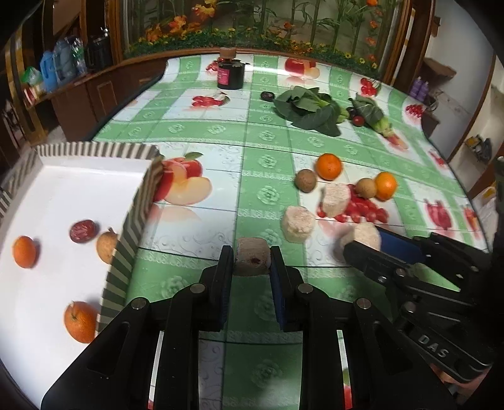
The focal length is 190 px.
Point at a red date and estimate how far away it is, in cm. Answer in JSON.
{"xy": [86, 226], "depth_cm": 12.1}
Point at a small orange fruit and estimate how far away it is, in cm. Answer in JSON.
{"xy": [328, 165], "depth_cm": 18.9}
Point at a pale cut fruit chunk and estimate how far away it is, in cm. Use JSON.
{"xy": [298, 221], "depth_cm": 14.8}
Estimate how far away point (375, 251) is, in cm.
10.8
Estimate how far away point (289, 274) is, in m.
0.091
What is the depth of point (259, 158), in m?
0.215
